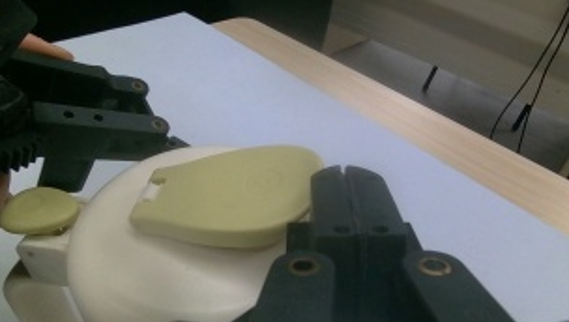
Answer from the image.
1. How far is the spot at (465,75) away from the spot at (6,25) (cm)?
About 147.1 centimeters.
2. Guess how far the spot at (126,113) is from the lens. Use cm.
About 16.5 centimeters.
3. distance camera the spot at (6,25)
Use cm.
About 12.0 centimeters.
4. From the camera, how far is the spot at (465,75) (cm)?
About 138.5 centimeters.
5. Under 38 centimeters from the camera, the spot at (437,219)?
Yes.
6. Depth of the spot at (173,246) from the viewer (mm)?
About 111 millimeters.
